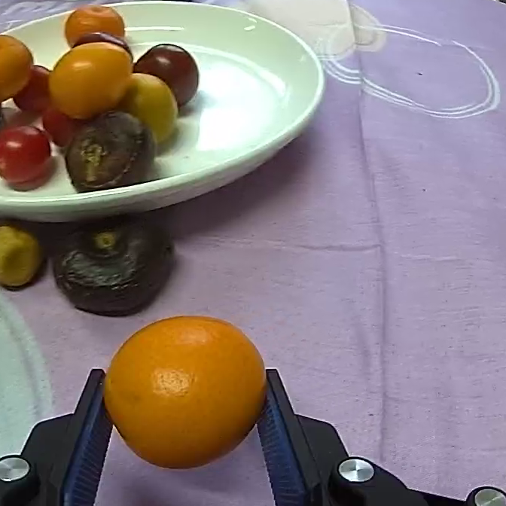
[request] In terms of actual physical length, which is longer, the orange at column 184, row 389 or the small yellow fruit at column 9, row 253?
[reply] orange
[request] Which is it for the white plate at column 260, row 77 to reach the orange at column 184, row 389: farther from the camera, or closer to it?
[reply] closer
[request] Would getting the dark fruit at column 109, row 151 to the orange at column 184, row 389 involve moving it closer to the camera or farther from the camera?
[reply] closer
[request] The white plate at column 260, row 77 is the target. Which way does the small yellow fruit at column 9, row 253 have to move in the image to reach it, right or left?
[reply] right
